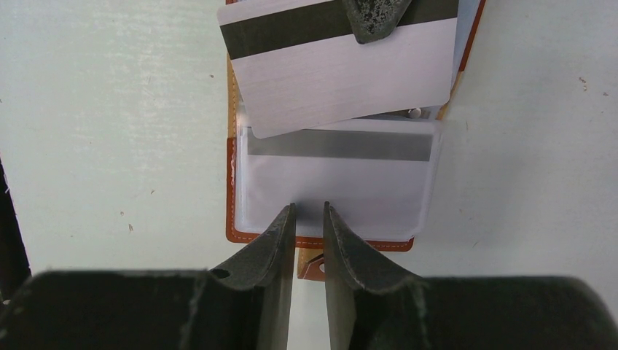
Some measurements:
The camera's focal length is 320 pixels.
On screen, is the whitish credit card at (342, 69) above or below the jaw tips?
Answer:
above
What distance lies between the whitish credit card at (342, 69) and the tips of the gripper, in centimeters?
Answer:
about 6.5 cm
